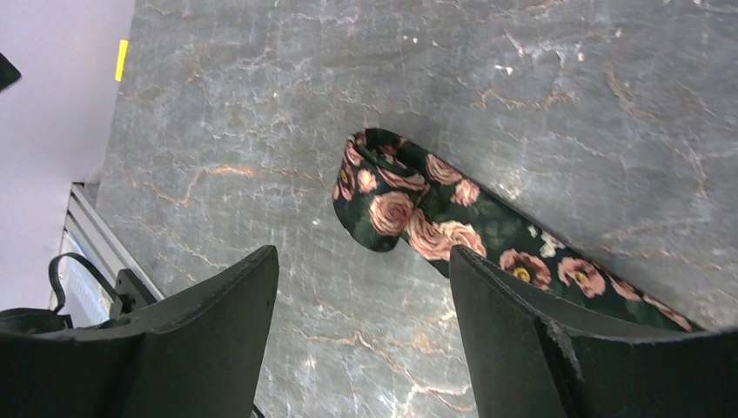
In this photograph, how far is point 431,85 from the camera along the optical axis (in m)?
0.212

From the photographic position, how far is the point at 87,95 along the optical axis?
1.661 feet

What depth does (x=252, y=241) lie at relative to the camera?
0.301 metres

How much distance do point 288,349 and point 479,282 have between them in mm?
207

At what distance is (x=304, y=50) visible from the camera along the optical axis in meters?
0.271

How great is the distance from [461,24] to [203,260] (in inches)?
11.24

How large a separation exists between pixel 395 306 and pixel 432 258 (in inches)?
1.63

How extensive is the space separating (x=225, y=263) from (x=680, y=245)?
30.3cm

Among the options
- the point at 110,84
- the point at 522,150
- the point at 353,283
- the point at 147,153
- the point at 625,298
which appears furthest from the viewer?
the point at 110,84

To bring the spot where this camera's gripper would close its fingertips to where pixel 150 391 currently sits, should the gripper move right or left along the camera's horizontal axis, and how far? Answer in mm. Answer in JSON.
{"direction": "left", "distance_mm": 34}

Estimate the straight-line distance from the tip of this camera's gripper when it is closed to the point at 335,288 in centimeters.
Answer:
10.8

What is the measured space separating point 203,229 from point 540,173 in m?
0.288

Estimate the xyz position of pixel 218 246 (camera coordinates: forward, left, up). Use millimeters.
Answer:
(330, 131, -31)

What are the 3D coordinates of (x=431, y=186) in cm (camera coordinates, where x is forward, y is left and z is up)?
(20.2, -3.4, 1.3)

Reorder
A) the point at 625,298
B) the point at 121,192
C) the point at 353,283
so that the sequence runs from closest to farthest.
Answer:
1. the point at 625,298
2. the point at 353,283
3. the point at 121,192

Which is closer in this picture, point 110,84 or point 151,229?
point 151,229

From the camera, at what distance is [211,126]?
0.339 meters

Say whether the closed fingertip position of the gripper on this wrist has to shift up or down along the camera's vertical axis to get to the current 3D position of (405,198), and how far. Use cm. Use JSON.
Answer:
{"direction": "up", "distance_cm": 2.2}

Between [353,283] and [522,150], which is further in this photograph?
[353,283]

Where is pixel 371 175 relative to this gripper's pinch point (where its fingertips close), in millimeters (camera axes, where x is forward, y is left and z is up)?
(21, -3, 32)

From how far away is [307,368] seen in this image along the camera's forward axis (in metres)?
0.264

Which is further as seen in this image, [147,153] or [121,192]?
[121,192]

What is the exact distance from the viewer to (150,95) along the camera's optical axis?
1.345 ft

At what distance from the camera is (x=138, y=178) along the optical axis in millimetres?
422

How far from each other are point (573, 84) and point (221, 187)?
0.274m

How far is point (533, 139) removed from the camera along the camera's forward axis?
18.0 centimetres

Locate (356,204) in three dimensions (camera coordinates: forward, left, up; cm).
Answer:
(18.3, 0.5, 0.3)
